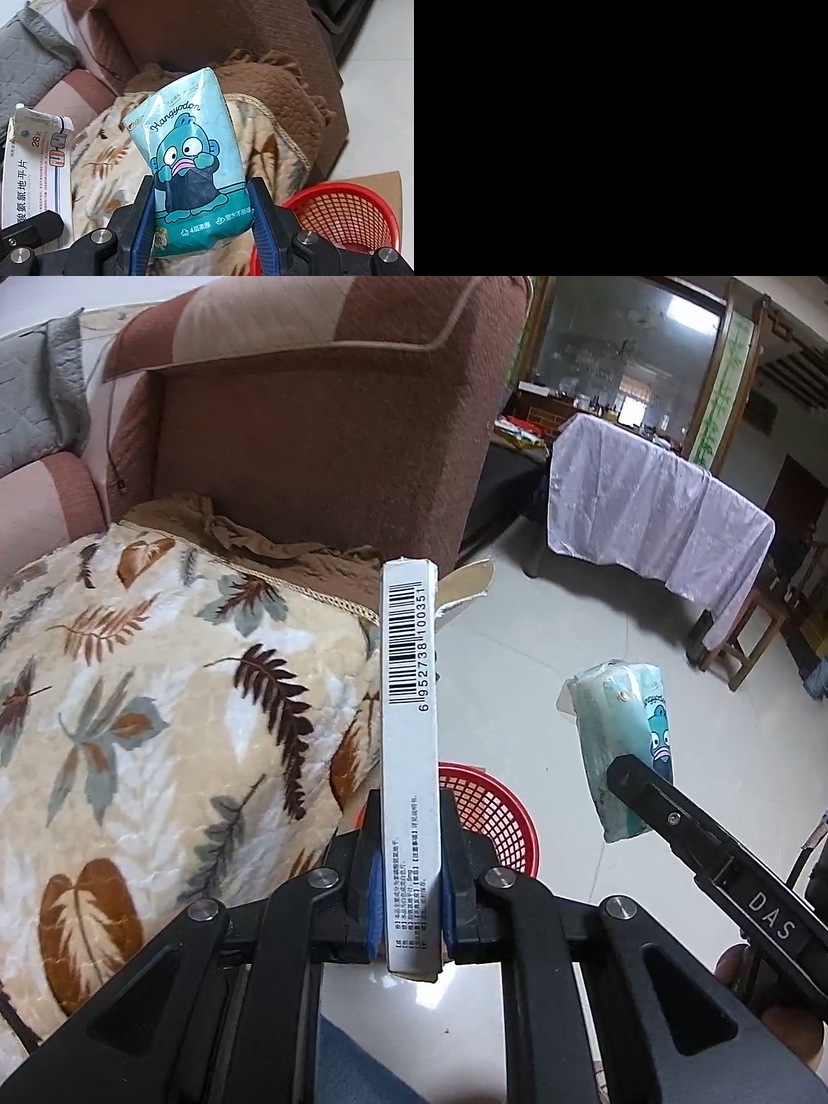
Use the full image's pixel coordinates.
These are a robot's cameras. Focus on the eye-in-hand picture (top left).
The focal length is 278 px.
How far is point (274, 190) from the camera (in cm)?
45.5
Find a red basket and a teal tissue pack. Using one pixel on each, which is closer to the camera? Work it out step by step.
Red basket: at (338, 233), depth ≈ 41.7 cm
Teal tissue pack: at (195, 161), depth ≈ 10.8 cm
Comparison: 10.8 < 41.7
Closer: teal tissue pack
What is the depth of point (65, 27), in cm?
118.7
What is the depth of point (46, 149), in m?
0.17
